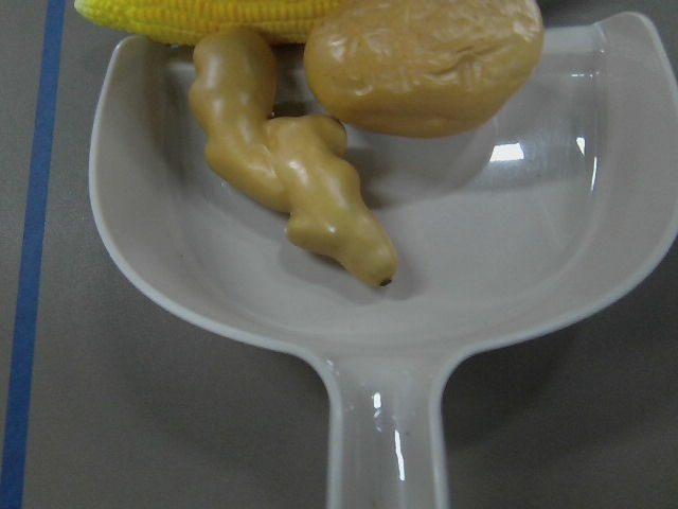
Along the viewing direction, how far away is the spot at pixel (577, 431)? Give it in mm.
Answer: 190 millimetres
Distance from the spot at pixel (577, 431) to the spot at pixel (373, 102)? Give it in mm.
Answer: 149 millimetres
the camera and the spot at pixel (390, 38) less than 400 millimetres apart?
Answer: yep
Estimate the distance that separates the spot at pixel (94, 385) and the spot at pixel (50, 193). Give it in mm.
Answer: 97 millimetres
Does the spot at pixel (50, 193) appear closer to the camera than the spot at pixel (373, 102) in this picture?
Answer: nope
camera to the spot at pixel (42, 132) distance pls
Give it in mm.
Answer: 248 millimetres
